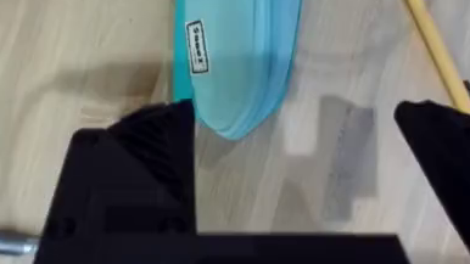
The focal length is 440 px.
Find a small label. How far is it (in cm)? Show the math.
Location: (195, 31)
Edge pixels: (194, 21), (200, 73)
Size in the image = √((200 - 194)² + (73 - 21)²) = 52 px
Real size ≈ 3.3 cm
Depth = focal length × real size / size in the image = 440 × 3.3 / 52 = 27.9 cm
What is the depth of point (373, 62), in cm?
32.4
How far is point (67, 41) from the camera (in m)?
0.319
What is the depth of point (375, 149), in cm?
32.0
